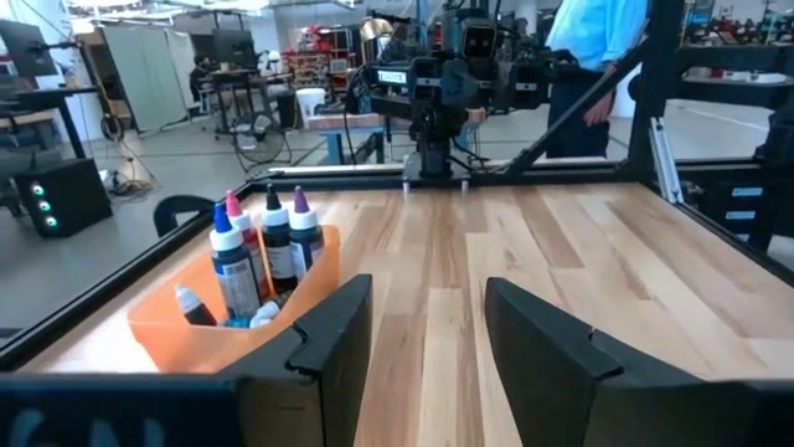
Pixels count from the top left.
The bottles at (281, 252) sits 418 millimeters from the camera.
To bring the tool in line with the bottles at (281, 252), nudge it left.
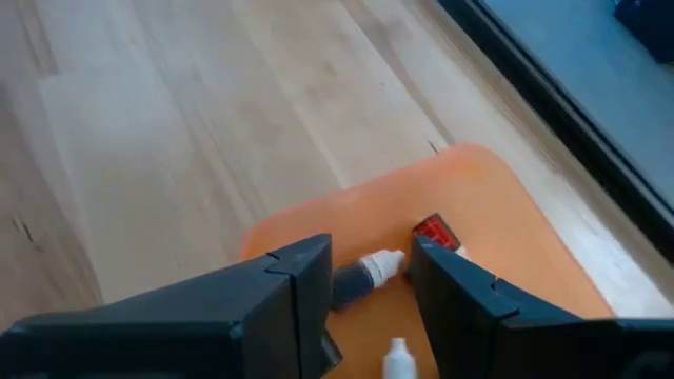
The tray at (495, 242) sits 211 millimeters from the camera.
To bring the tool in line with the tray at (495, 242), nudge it right.
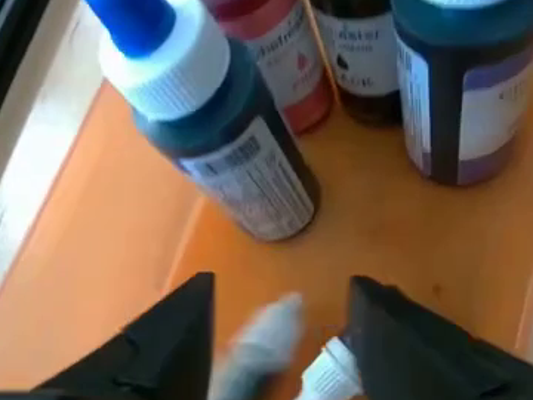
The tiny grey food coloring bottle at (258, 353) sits 155 millimeters from the camera.
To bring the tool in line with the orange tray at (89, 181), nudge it left.
